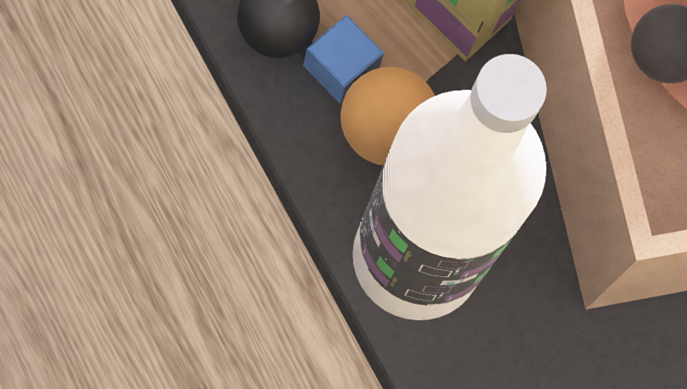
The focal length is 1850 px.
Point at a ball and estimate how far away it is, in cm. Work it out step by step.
Pixel: (380, 109)
Endpoints: (351, 146), (407, 70)
Size in the image = √((407 − 351)² + (146 − 70)²) = 94 px
True size ≈ 5.3 cm
Distance from the camera = focal length × true size / size in the image = 1850 × 5.3 / 94 = 104.3 cm
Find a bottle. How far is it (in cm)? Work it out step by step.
Pixel: (453, 192)
Endpoints: (394, 139), (518, 229)
Size in the image = √((518 − 394)² + (229 − 139)²) = 153 px
True size ≈ 7.4 cm
Distance from the camera = focal length × true size / size in the image = 1850 × 7.4 / 153 = 89.5 cm
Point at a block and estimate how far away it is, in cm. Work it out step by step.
Pixel: (342, 57)
Endpoints: (318, 81), (366, 34)
Size in the image = √((366 − 318)² + (81 − 34)²) = 67 px
True size ≈ 4.1 cm
Distance from the camera = focal length × true size / size in the image = 1850 × 4.1 / 67 = 113.2 cm
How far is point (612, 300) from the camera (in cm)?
106.0
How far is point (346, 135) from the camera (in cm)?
105.6
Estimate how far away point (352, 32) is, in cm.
107.0
